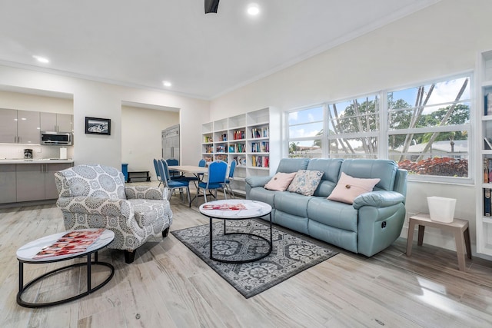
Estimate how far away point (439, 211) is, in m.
2.09
